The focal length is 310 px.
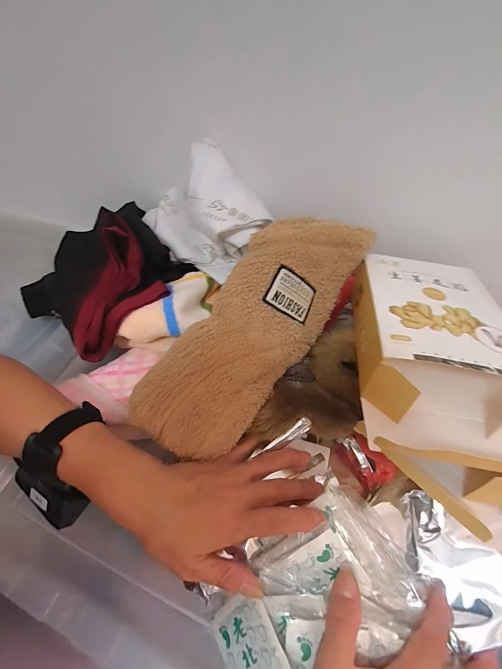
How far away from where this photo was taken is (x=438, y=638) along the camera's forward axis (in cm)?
21.9

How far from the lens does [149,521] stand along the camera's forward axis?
0.787 feet

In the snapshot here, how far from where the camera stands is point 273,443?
1.010ft

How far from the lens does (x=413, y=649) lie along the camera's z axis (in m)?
0.22

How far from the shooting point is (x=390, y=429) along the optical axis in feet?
0.82

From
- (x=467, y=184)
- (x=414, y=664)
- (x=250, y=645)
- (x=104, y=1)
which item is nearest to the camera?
(x=104, y=1)

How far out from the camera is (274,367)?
30.6 centimetres

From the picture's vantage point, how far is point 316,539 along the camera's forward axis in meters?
0.25

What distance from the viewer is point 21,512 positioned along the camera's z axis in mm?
334

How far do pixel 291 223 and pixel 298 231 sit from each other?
13mm

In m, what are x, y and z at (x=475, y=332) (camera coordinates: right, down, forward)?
(0.189, -0.002, 0.263)

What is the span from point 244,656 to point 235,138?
0.49m

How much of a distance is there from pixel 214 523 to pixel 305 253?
0.24 metres

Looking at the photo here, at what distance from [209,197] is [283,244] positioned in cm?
12.6

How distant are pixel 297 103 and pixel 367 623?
1.512 feet

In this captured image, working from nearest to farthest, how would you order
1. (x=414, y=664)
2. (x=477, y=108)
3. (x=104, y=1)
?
1. (x=104, y=1)
2. (x=414, y=664)
3. (x=477, y=108)

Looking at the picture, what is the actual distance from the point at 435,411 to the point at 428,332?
0.221ft

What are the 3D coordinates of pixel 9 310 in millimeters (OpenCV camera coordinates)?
(-397, -40, 511)

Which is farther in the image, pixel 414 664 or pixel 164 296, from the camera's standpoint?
pixel 164 296

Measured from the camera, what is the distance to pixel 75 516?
0.941 ft

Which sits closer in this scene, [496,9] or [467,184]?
[496,9]

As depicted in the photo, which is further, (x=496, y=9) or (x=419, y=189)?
(x=419, y=189)

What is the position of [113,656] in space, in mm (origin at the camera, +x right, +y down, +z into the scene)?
(-114, 268, 259)
